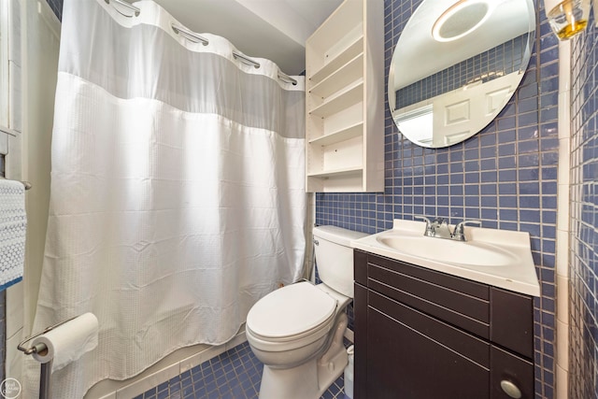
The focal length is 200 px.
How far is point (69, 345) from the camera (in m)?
0.67
